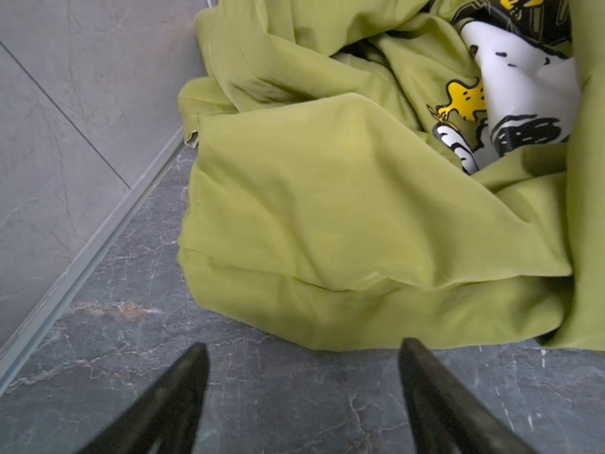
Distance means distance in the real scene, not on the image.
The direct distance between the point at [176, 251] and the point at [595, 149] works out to 23.3 cm.
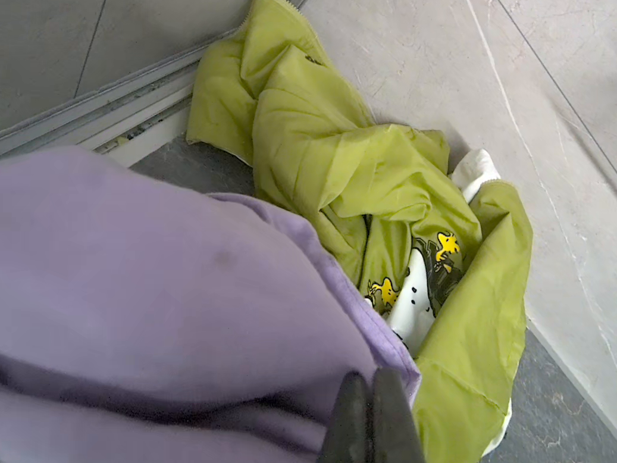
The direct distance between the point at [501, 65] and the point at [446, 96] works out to 8.1 cm.
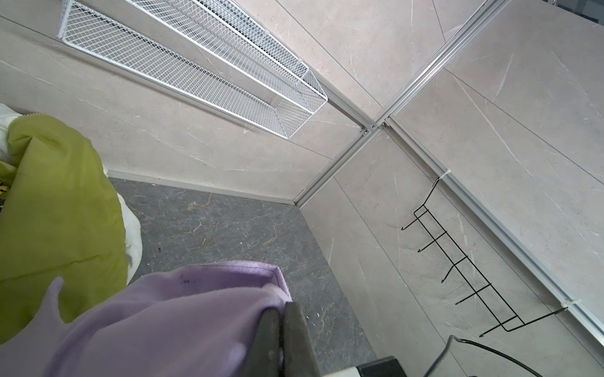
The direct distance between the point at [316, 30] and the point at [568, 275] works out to 78.3 cm.
